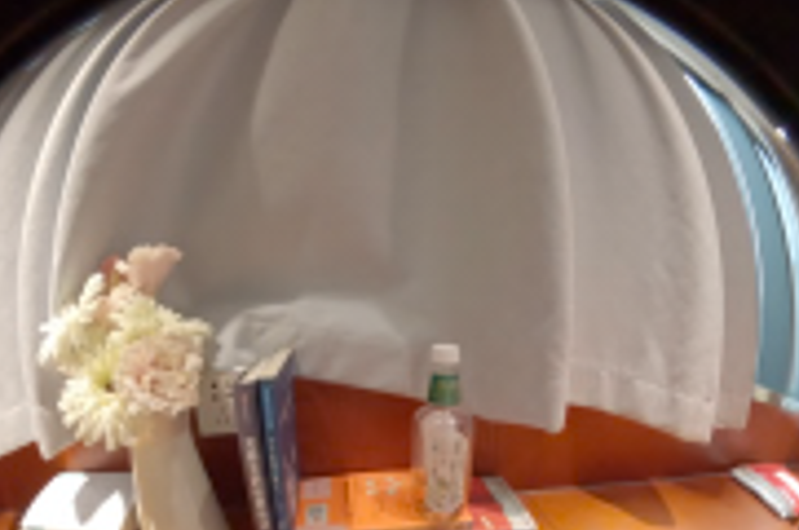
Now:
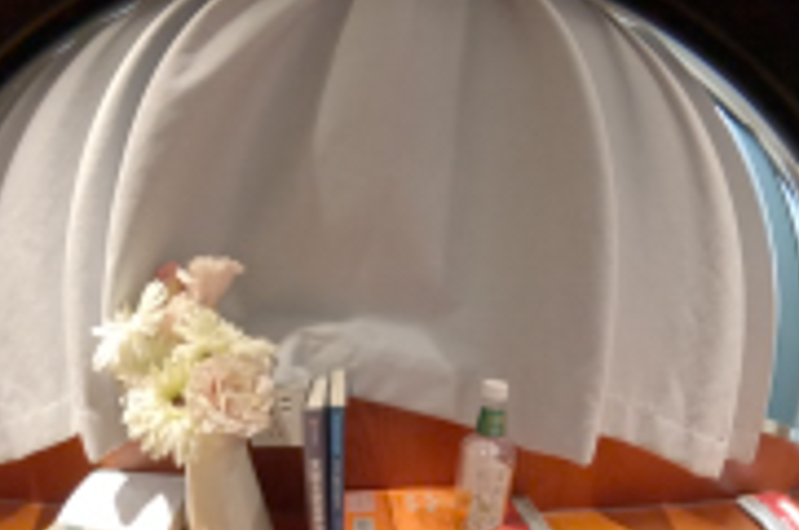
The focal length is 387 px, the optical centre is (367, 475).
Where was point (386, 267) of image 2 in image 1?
[329, 242]
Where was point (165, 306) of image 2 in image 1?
[102, 296]
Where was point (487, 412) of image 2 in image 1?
[439, 379]
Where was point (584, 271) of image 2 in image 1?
[535, 223]
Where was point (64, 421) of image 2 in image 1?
[25, 424]
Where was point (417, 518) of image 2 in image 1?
[375, 502]
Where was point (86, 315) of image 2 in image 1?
[36, 315]
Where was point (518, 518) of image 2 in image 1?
[489, 498]
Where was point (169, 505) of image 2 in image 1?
[125, 502]
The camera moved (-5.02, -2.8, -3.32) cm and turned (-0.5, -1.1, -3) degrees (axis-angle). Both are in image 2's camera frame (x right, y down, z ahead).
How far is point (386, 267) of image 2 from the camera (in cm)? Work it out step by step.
Match in image 1: (329, 242)
Lens distortion: too large to triangulate
Estimated depth: about 46.9 cm
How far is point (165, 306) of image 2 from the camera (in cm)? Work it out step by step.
Match in image 1: (102, 296)
Lens distortion: too large to triangulate
Estimated depth: about 33.4 cm
